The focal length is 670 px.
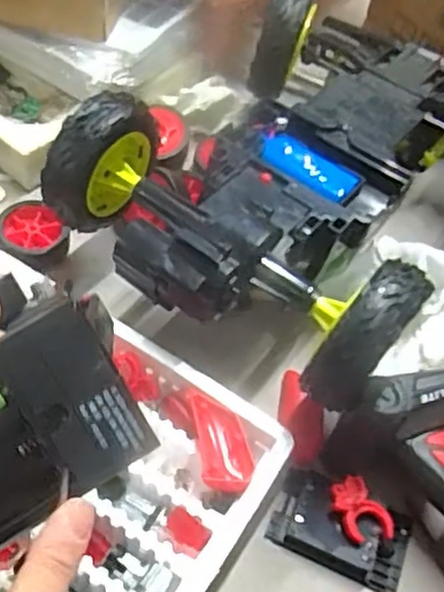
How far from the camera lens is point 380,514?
1.367ft

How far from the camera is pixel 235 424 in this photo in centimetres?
41.3

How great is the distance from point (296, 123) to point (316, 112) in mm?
19

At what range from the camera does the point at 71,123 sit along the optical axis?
420mm

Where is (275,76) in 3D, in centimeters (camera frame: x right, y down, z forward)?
(4.1, -18.4, 59.9)

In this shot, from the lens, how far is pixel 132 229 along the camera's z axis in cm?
43.3

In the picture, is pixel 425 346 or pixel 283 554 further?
pixel 425 346

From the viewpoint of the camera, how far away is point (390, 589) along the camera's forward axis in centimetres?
40.7

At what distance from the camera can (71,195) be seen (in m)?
0.436

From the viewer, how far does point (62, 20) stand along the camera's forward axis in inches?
21.96

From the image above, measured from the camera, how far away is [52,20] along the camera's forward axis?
558 mm

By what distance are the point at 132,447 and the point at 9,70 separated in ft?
1.577

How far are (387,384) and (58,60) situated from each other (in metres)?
0.372

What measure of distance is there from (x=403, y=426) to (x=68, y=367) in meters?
0.245

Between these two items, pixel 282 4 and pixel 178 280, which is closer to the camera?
pixel 178 280

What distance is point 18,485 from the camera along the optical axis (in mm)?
244

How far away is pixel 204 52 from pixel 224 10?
3.9 centimetres

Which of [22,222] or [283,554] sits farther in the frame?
[22,222]

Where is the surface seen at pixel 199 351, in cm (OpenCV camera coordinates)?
(-1.9, 4.3, 49.7)

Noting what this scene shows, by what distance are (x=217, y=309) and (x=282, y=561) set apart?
161 mm

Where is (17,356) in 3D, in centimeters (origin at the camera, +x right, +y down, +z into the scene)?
(-7.4, 2.2, 23.0)
